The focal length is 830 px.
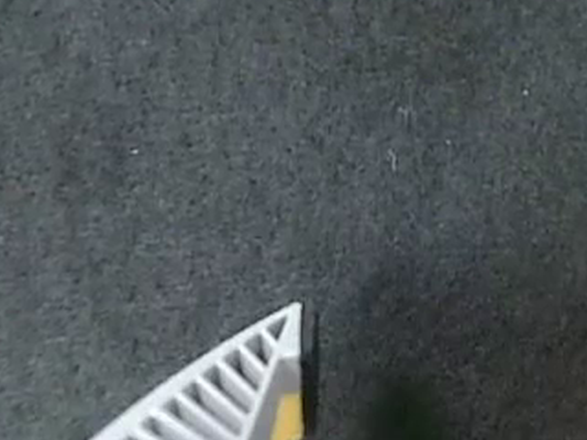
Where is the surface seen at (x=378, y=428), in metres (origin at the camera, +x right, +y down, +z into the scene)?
(0.014, 0.034, 0.137)

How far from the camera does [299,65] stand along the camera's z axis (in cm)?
14.7

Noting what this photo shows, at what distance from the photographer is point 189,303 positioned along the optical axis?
0.15m

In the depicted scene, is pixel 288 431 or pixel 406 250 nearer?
pixel 288 431

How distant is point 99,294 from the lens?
0.15m

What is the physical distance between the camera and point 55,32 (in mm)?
156

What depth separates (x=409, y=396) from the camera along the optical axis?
13.7 cm

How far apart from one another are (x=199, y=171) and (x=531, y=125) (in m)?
0.06

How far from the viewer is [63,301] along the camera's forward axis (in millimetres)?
149

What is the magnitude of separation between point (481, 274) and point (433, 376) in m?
0.02

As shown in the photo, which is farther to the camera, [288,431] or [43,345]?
[43,345]

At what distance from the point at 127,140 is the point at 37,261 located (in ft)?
0.09

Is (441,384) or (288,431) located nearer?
(288,431)

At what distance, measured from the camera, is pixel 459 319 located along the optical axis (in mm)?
137

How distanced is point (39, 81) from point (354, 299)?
70 millimetres

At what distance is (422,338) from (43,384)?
66mm

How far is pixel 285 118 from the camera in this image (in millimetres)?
147

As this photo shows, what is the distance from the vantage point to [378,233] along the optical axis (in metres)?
0.14

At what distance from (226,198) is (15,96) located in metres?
0.04

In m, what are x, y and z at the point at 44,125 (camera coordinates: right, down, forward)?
(-0.045, -0.017, 0.154)

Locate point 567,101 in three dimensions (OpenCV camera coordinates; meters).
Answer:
(0.047, -0.020, 0.138)
